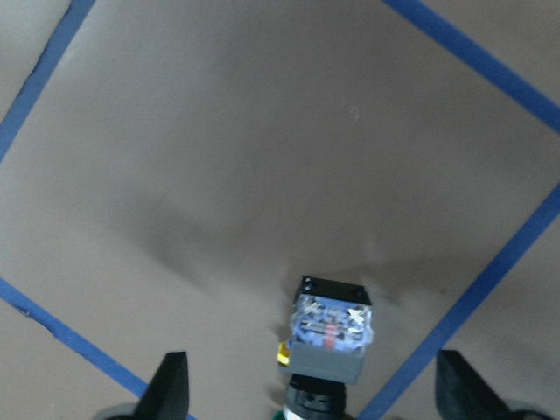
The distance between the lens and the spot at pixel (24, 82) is 205 millimetres.
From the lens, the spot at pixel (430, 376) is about 209 millimetres away.
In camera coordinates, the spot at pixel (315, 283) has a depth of 199 millimetres.
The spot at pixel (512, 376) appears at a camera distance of 206 millimetres.
